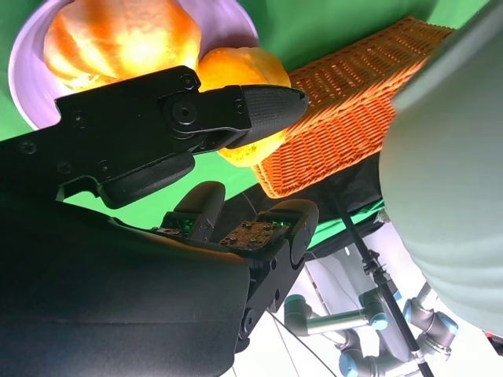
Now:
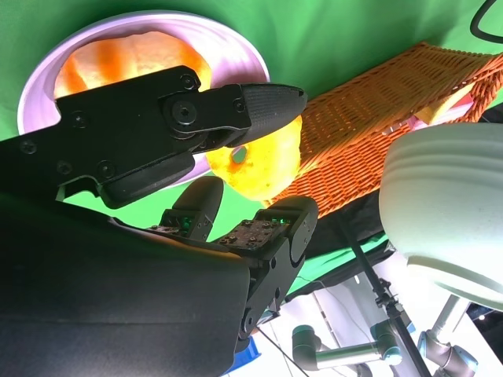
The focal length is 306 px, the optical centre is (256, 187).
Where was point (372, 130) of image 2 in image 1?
[362, 96]
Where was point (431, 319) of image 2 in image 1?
[417, 287]
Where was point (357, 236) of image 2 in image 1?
[348, 207]
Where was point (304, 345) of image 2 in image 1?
[296, 313]
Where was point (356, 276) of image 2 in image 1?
[346, 248]
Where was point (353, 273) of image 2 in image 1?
[343, 245]
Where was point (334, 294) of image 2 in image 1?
[324, 264]
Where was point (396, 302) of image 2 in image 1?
[384, 272]
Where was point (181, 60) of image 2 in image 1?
[169, 18]
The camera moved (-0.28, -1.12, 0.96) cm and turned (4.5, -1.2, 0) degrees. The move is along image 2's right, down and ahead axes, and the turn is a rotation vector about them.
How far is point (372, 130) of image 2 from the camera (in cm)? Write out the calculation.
In image 1: (362, 96)
Lens distortion: small
Without the rotation = (362, 96) rotated by (-4.5, 1.2, 0) degrees = (367, 121)
Shift in y = 121 - 130 = -9 px, too small to triangulate
Depth by eye: about 29.6 cm
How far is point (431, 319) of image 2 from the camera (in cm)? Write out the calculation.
In image 1: (417, 287)
Lens distortion: small
Without the rotation = (417, 287) rotated by (-4.5, 1.2, 0) degrees = (430, 316)
Shift in y = 316 - 319 = -3 px, too small to triangulate
Depth by eye: about 165.9 cm
